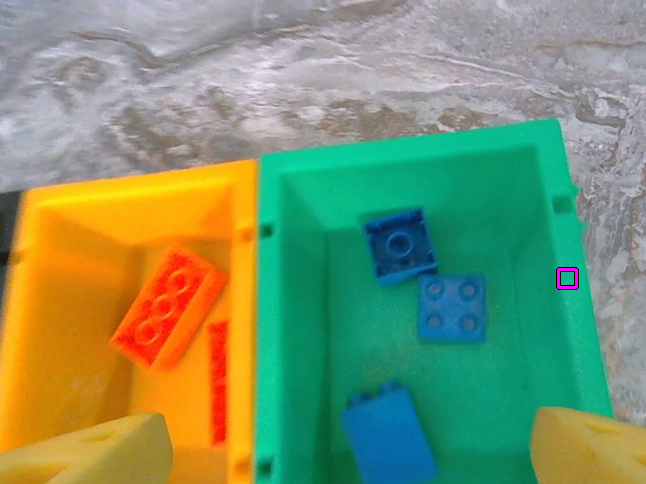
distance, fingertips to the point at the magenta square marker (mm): 98
